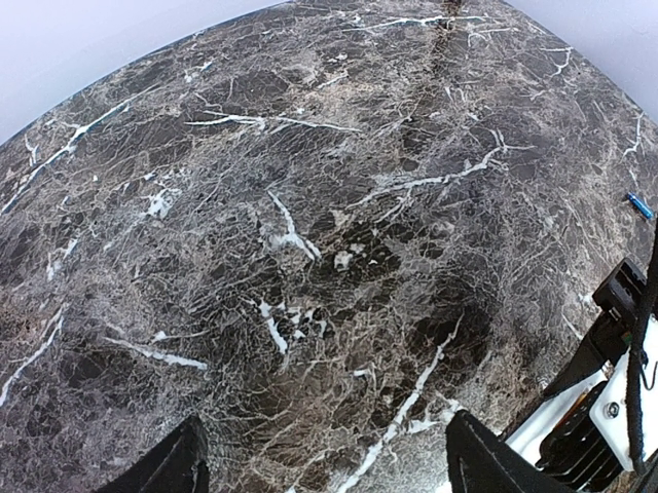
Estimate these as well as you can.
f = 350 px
* **camera-to-point (121, 69) distance:** 36 cm
* **depth of point (271, 195):** 28 cm
* **3D dist point (273, 437) to point (178, 265):** 14 cm
* **depth to point (273, 437):** 20 cm
* **real distance point (185, 465) to point (121, 69):** 46 cm
